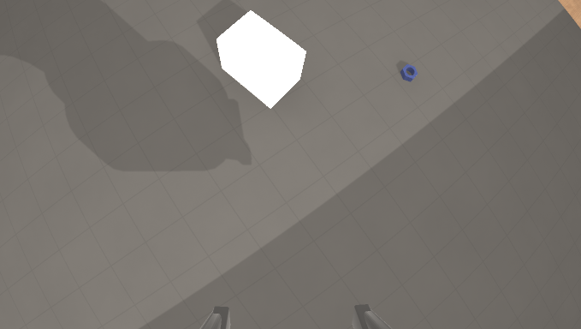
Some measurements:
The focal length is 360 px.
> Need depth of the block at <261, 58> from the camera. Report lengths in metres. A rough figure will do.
0.24 metres
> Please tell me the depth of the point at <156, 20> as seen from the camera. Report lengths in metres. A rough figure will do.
0.29 metres
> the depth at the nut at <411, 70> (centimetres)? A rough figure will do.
30 centimetres
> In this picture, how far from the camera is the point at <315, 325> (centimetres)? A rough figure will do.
24 centimetres
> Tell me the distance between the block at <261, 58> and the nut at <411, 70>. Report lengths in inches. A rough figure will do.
5 inches
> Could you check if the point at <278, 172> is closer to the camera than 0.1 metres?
no
